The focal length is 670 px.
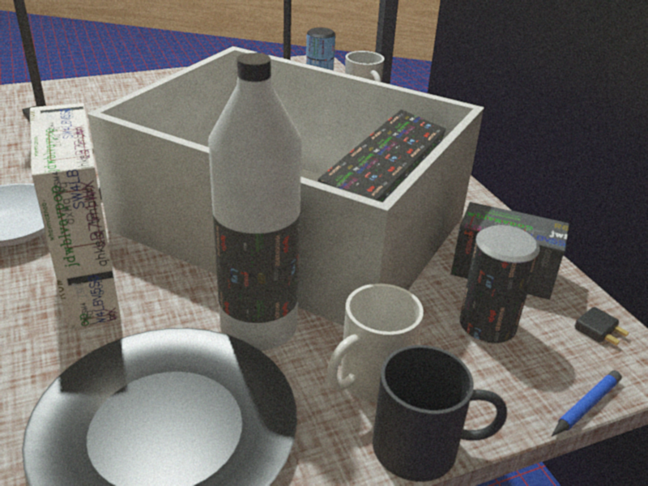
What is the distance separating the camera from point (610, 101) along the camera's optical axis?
3.743ft

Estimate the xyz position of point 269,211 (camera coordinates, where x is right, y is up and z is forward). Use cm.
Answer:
(-5.2, 2.9, 63.0)

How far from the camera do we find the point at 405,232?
73.7cm

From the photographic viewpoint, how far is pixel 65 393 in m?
0.651

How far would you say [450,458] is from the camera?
59.8cm

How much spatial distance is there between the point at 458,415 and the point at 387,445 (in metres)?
0.074

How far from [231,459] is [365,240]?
251mm

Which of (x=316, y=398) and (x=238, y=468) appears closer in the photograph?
(x=238, y=468)

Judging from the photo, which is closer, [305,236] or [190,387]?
[190,387]

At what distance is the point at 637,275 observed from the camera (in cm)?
115.7

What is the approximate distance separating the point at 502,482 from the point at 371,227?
1029 millimetres

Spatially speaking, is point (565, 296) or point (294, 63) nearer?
point (565, 296)

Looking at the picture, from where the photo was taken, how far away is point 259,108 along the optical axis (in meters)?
0.591

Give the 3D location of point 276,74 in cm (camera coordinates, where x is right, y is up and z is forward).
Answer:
(-7.1, 25.2, 100.0)

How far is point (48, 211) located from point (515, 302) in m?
0.490

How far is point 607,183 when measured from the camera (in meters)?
1.182

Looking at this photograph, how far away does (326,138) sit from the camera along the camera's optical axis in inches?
39.84
